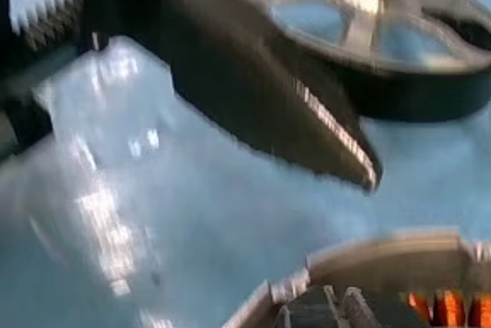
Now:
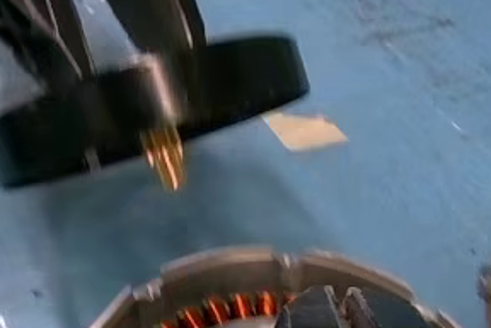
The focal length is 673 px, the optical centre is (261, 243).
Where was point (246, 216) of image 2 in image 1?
[413, 186]
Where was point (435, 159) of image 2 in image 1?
out of view
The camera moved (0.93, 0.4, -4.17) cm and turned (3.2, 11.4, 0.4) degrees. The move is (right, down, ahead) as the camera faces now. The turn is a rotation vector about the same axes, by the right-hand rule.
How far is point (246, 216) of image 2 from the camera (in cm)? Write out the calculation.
Same point in image 1: (413, 186)
Lens distortion: small
With the camera's turn undone = (413, 186) rotated by (-3.2, -11.4, -0.4) degrees = (276, 224)
Parallax in x = 276 − 246 = 30 px
Pixels from centre = 276 − 261 = 15 px
Depth = (focal length × move right − pixels from centre × move ahead) ÷ parallax = (673 × 0.93 − 15 × (-4.17)) ÷ 30 = (625.89 − (-62.55)) ÷ 30 = 688.44 ÷ 30 = 22.9 cm
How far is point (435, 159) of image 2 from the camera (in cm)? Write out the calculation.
Same point in image 1: out of view, so can't triangulate
Estimated depth ≈ 26.1 cm
